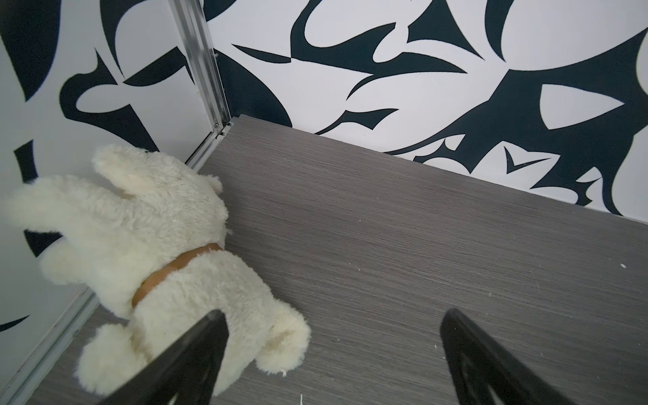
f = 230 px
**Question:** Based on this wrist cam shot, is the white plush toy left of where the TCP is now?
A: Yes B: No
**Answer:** A: Yes

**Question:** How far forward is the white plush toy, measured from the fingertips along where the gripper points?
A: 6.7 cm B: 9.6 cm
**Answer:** B: 9.6 cm

